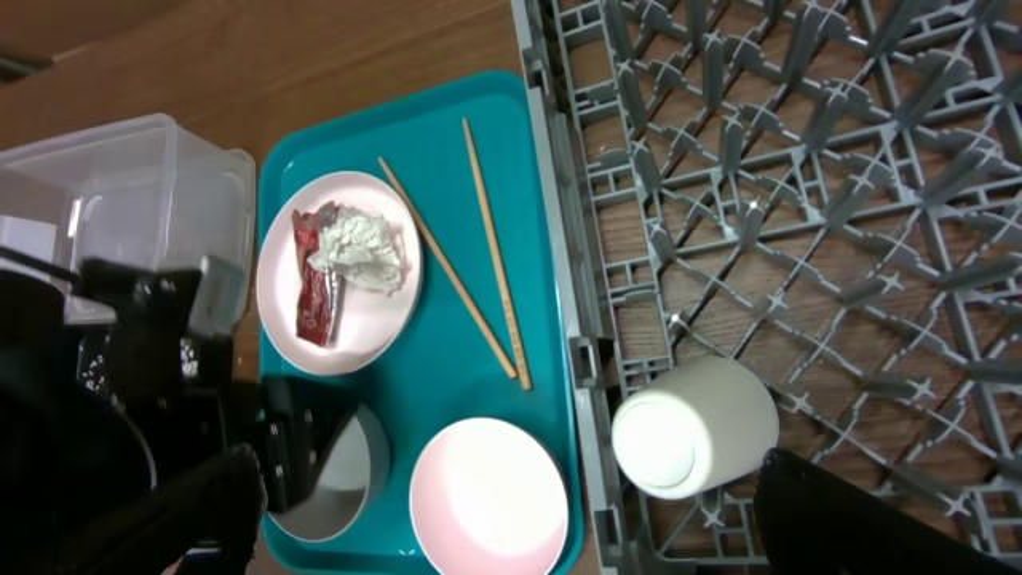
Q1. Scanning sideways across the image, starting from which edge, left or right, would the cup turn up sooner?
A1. Right.

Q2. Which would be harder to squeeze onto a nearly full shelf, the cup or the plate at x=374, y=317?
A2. The plate.

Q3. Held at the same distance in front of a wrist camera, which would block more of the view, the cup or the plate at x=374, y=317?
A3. The plate.

